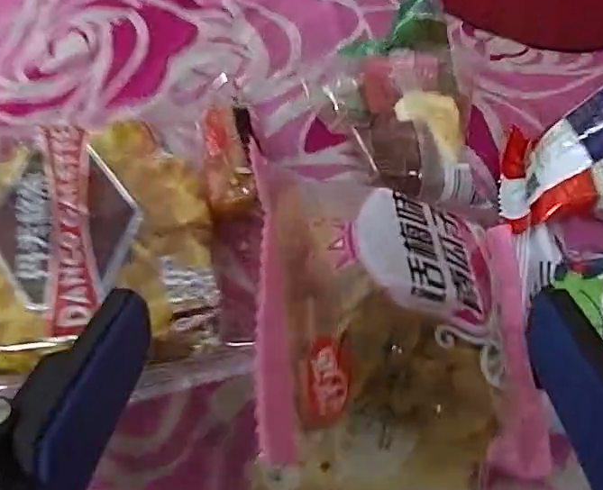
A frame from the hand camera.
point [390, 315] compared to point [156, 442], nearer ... point [390, 315]
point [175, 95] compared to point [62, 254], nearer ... point [62, 254]
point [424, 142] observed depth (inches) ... 7
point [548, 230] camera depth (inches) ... 7
